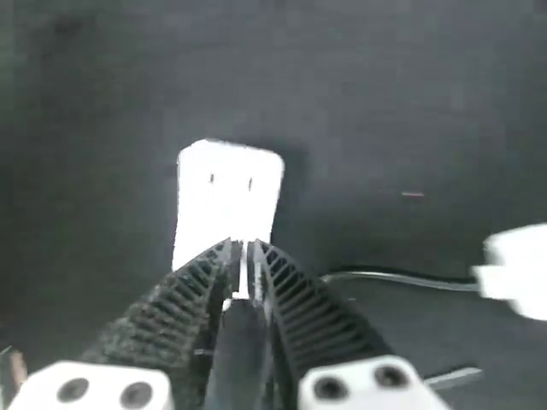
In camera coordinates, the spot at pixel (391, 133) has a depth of 132mm.
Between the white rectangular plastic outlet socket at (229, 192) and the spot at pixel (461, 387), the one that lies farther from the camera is the spot at pixel (461, 387).
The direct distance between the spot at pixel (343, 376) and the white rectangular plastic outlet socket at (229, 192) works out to 74mm.
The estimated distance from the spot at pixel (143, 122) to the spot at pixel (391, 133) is 85mm.
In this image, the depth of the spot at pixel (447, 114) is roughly 128mm.
